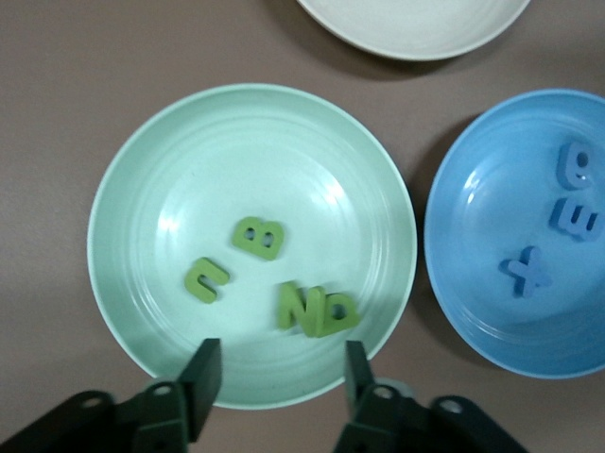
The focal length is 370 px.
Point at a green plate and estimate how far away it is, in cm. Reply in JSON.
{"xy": [143, 189], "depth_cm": 22.7}
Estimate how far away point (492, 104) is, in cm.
26.9
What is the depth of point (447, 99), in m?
0.264
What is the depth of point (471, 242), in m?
0.263
